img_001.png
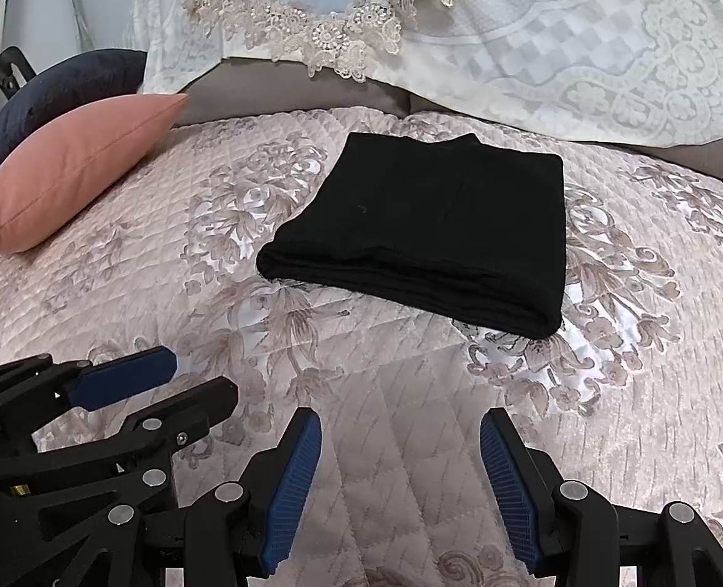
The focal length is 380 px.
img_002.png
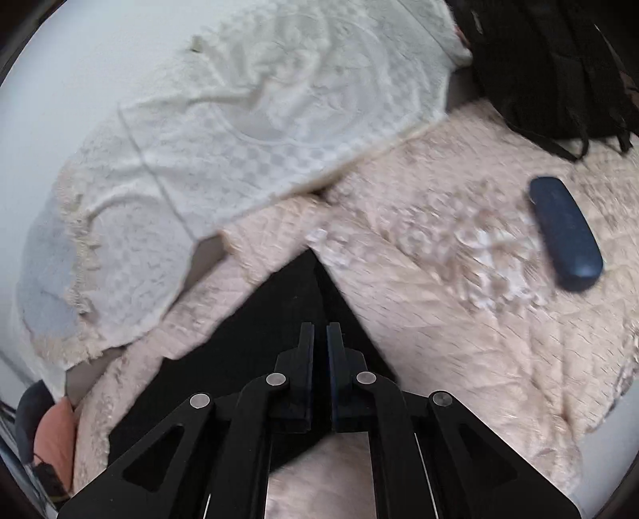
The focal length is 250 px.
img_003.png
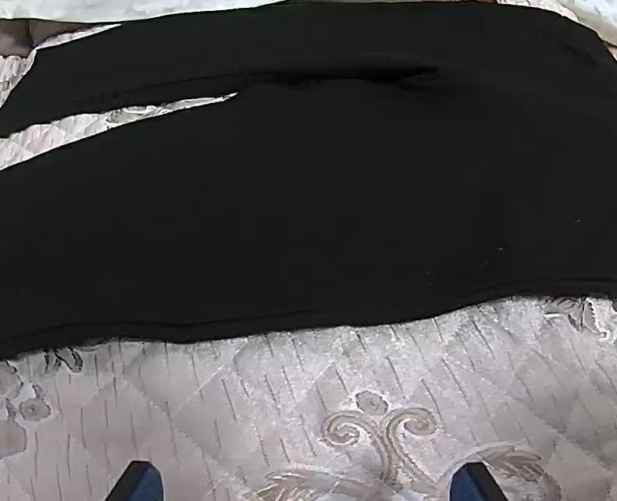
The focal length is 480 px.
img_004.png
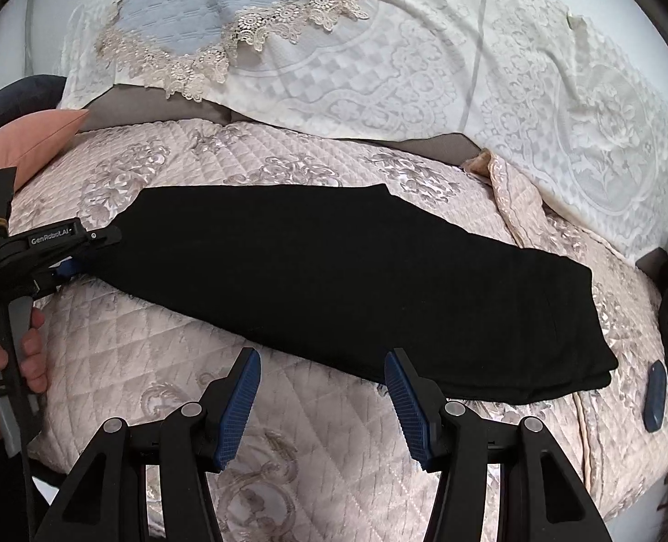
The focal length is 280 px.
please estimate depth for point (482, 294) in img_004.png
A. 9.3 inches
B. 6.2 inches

A. 9.3 inches

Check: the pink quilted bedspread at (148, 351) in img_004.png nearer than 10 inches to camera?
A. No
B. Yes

B. Yes

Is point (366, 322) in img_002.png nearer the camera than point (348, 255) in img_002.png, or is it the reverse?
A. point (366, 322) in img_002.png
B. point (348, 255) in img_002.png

A. point (366, 322) in img_002.png

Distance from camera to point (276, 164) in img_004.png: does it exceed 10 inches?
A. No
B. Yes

B. Yes

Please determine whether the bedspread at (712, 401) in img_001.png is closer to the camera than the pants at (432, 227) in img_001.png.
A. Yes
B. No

A. Yes

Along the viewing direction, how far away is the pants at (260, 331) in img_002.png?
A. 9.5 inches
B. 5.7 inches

A. 9.5 inches

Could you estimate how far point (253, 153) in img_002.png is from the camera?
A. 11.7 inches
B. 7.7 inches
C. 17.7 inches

C. 17.7 inches

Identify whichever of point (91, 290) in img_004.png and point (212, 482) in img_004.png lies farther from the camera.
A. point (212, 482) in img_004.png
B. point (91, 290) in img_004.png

B. point (91, 290) in img_004.png

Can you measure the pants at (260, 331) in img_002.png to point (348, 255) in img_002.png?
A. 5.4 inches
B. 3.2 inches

A. 5.4 inches

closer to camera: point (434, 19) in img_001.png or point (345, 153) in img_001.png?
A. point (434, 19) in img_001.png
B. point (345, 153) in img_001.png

B. point (345, 153) in img_001.png

